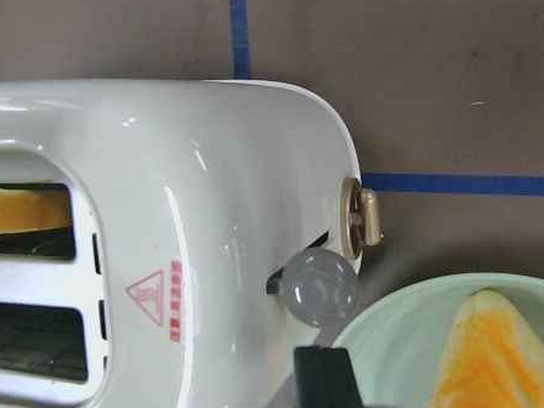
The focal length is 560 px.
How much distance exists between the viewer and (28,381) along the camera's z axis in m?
0.201

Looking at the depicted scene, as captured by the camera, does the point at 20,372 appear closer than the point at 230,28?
Yes

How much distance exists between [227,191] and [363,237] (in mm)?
126

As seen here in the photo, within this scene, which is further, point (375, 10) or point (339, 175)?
point (375, 10)

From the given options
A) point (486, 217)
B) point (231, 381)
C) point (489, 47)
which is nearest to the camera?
point (231, 381)

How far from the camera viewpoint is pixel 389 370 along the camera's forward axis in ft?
1.082

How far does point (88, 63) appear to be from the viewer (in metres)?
0.350

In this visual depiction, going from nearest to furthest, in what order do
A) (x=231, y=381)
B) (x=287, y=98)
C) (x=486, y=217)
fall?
(x=231, y=381) → (x=287, y=98) → (x=486, y=217)

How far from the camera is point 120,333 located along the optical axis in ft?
0.584

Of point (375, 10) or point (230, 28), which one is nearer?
point (375, 10)

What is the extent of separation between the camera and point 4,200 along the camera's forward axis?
179 millimetres

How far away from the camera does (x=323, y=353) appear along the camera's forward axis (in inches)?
5.98

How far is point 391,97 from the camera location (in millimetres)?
293

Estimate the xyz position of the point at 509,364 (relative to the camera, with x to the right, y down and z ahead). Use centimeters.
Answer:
(11.2, 7.6, 26.9)

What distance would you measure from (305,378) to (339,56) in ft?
0.657

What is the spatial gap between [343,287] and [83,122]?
9.1 centimetres

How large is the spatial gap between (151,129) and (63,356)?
0.101 metres

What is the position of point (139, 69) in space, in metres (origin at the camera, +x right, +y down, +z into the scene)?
(-0.080, -0.081, 0.339)

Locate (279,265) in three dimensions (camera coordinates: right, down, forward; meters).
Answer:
(0.002, 0.019, 0.178)

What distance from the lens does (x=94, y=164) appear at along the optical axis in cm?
16.8

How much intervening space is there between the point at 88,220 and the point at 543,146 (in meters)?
0.216

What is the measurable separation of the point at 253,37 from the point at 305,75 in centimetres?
3.7

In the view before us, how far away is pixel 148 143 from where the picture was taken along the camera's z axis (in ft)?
0.534
